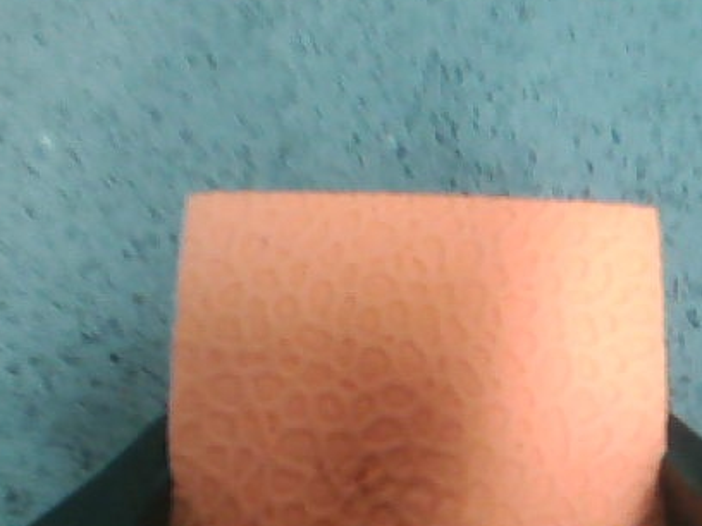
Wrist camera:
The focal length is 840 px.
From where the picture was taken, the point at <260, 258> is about 10 cm away.
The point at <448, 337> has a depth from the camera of 10 cm.
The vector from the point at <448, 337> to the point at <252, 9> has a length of 13 cm.
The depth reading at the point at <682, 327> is 17 cm.
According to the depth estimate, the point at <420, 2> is 20 cm from the camera.
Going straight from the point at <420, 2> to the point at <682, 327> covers 10 cm.
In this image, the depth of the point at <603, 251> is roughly 10 cm.
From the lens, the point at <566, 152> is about 19 cm away.
